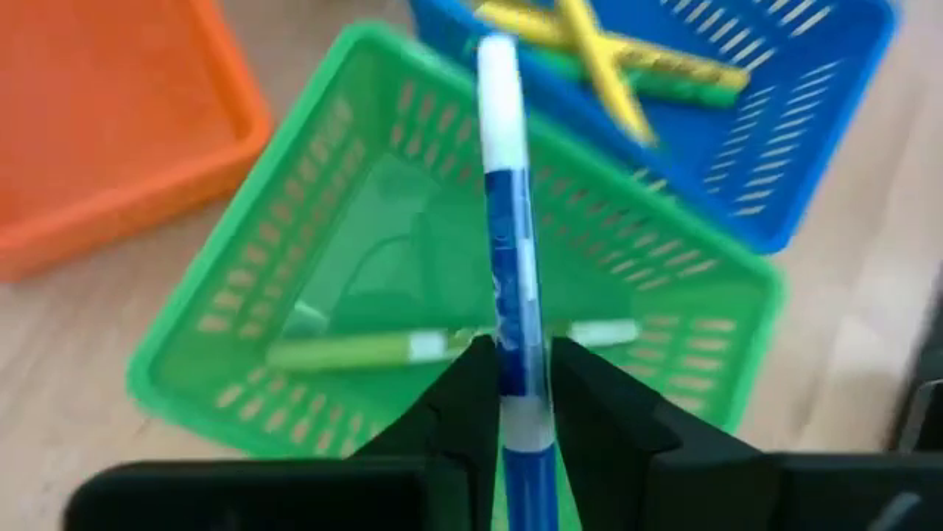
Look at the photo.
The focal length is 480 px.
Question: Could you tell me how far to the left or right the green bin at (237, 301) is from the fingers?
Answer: Best guess: 78 mm to the left.

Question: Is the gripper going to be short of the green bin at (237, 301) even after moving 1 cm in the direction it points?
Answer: Yes

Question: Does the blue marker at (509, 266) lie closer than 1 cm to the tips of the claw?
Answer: No

